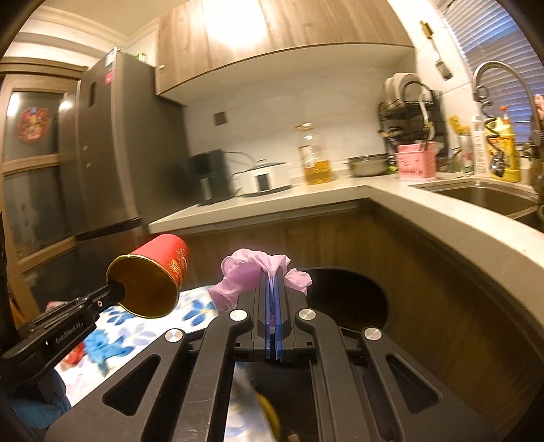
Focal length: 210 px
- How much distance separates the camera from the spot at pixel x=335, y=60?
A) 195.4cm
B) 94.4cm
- B) 94.4cm
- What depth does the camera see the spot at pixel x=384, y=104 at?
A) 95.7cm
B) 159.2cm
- A) 95.7cm
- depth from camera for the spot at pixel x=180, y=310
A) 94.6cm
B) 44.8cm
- B) 44.8cm
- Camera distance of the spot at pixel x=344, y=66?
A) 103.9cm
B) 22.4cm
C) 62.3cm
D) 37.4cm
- A) 103.9cm
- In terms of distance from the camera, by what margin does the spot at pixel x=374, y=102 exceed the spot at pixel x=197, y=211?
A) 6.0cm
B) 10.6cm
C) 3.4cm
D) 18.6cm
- D) 18.6cm
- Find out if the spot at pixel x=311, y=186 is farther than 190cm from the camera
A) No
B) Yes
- A) No
